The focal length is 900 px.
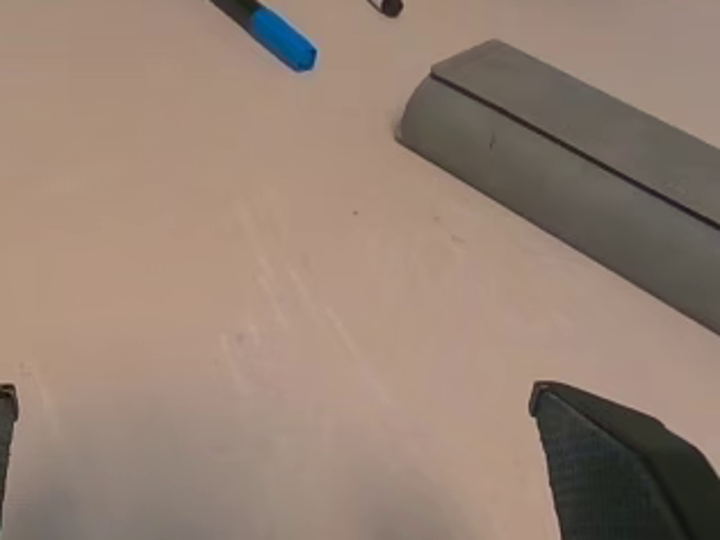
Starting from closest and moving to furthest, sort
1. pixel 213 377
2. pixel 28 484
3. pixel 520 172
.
pixel 28 484 → pixel 213 377 → pixel 520 172

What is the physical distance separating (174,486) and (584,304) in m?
0.148

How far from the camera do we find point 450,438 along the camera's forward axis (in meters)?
0.235

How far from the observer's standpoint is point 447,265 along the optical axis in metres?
0.291

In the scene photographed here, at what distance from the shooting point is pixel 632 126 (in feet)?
1.058

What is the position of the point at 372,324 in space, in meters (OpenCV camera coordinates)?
(0.003, 0.016, 0.261)

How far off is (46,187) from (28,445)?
10.2cm

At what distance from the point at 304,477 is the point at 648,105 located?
0.876 feet

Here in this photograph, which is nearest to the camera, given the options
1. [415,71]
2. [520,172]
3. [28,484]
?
[28,484]

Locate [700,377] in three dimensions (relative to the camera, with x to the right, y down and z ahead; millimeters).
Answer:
(97, 32, 278)

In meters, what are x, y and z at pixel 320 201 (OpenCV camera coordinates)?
(-0.014, -0.022, 0.302)

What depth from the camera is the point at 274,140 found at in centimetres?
32.5

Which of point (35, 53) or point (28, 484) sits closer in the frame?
point (28, 484)

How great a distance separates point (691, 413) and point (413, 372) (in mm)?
79

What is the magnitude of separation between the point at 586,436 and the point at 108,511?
116 mm

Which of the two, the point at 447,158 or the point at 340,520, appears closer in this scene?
the point at 340,520

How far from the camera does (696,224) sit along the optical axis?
29.1 cm

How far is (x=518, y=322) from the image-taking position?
27.8 centimetres

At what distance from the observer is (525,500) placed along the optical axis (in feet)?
0.738

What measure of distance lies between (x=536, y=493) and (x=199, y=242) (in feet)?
0.394

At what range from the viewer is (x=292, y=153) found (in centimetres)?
32.1

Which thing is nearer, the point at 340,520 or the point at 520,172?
the point at 340,520

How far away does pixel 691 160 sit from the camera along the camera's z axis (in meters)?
0.313
